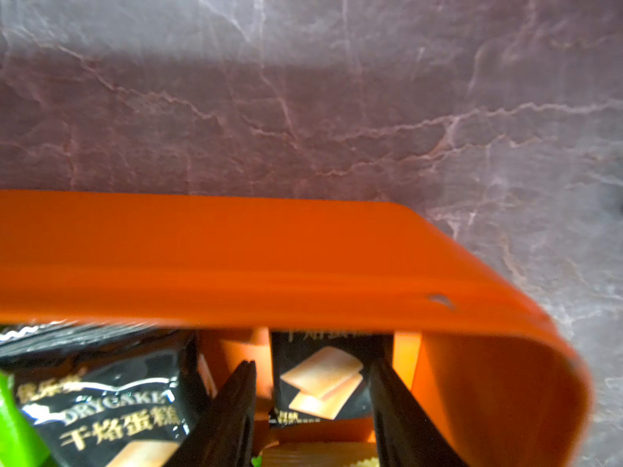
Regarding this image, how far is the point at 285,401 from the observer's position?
0.331 feet

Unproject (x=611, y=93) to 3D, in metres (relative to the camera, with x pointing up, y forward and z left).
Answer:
(0.042, 0.085, -0.097)

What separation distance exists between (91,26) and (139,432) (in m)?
0.110

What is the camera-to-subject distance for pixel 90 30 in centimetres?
7.3

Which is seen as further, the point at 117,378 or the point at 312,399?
the point at 312,399

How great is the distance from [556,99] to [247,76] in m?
0.099

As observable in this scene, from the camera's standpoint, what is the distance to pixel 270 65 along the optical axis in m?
0.078

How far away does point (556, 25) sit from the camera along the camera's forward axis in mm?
78

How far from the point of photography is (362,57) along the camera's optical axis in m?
0.078

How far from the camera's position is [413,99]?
83mm

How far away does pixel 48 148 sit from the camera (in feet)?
0.272

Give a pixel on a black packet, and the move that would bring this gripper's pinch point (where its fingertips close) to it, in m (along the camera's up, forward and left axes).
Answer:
(325, 376), offset (0.000, 0.002, -0.005)

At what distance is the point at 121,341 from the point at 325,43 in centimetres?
9.7

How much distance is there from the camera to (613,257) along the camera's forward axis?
10.4 centimetres

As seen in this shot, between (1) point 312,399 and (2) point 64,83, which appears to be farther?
(1) point 312,399

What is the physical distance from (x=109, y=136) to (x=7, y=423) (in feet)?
0.287

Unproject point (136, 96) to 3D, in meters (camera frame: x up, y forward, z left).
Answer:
(0.039, 0.079, 0.054)
